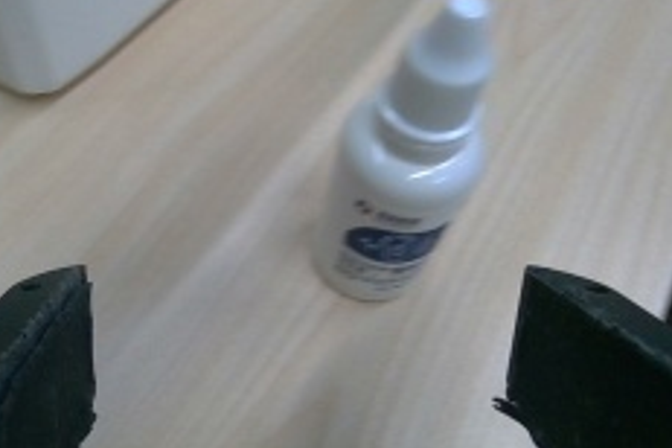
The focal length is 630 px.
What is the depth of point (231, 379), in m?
0.16
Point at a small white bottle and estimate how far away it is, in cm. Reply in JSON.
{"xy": [408, 170], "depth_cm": 12.6}
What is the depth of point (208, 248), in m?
0.18
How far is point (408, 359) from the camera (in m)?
0.17
